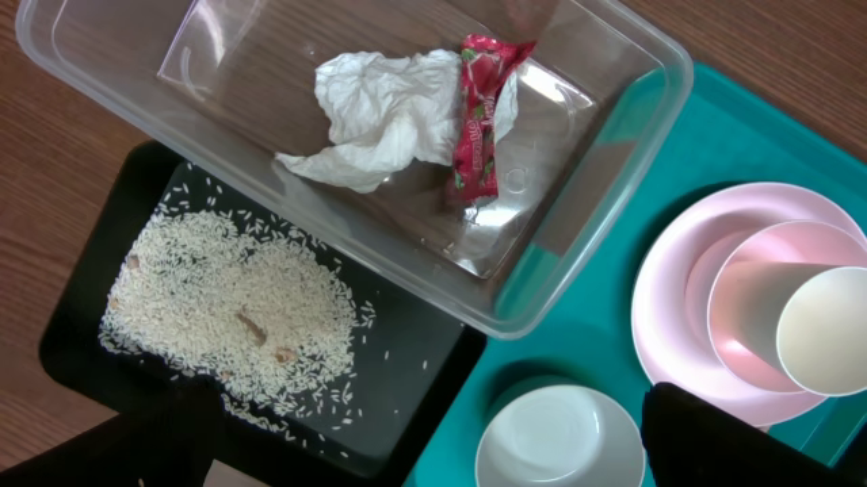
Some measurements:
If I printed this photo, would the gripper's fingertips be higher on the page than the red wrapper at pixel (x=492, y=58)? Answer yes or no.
no
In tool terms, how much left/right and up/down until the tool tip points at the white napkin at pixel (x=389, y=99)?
left: 3.0cm; up: 3.2cm
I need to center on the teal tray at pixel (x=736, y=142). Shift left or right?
right
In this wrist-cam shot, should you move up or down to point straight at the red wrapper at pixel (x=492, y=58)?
up
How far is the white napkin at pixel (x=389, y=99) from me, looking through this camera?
roughly 28.6cm
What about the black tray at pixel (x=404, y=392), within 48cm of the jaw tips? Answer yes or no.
yes
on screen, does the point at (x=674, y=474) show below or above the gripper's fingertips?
below
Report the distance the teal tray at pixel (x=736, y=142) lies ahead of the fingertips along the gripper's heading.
roughly 25.9cm
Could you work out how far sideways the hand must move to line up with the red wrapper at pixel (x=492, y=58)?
right: 3.8cm
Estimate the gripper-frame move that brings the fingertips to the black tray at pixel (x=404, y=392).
left: 2.4cm; down: 18.7cm; forward: 19.1cm
